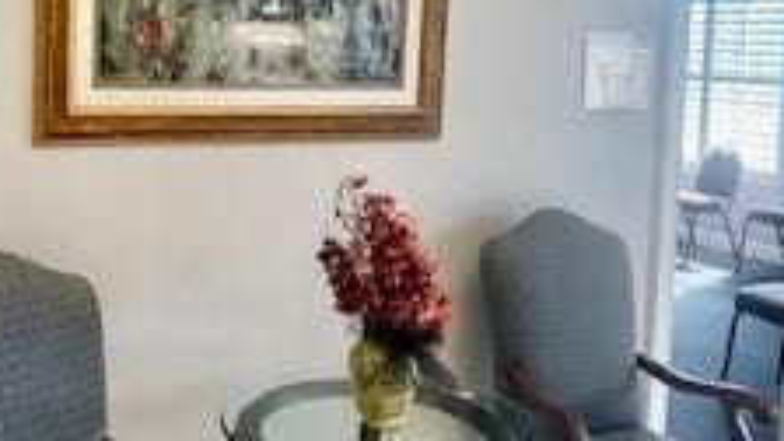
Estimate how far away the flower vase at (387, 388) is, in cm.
223.8
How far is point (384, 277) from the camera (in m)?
2.162
